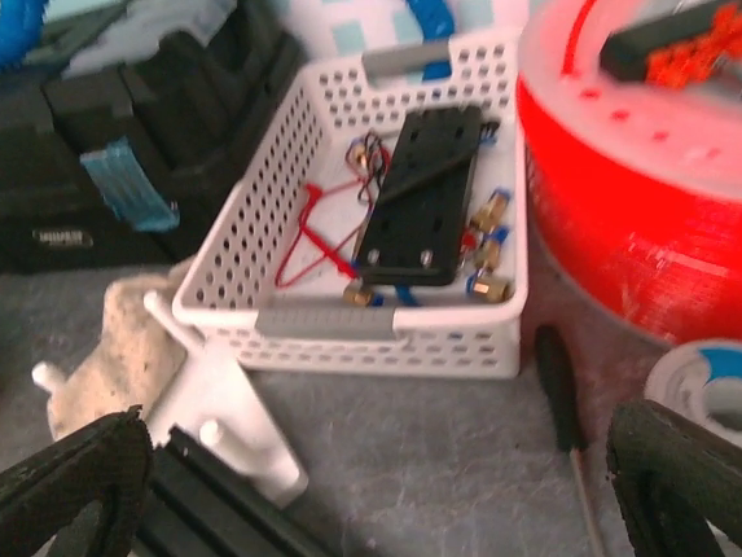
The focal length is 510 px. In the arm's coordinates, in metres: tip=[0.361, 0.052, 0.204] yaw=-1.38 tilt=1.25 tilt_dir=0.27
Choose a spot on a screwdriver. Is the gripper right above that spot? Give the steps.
Screwdriver: at (554, 371)
Where the gripper would land: below the picture
Offset right in the picture ~ 0.063 m
Offset up in the picture ~ 0.109 m
Picture right, in the arm's axes = (cos(yaw), sin(yaw)) = (cos(-1.38), sin(-1.38)) = (0.190, -0.982)
Picture up, in the arm's axes = (-sin(yaw), cos(yaw)) = (0.982, 0.190)
Move = offset right * picture right + offset up * picture up = 0.063 * (0.190, -0.982) + 0.109 * (0.982, 0.190) = (0.119, -0.041) m
Goal = tip + move = (0.361, 0.052) + (0.119, -0.041) = (0.480, 0.011) m
Distance to move = sqrt(0.119**2 + (-0.041)**2) = 0.126 m
Lined up (within 0.02 m)? 0.126 >= 0.02, so no
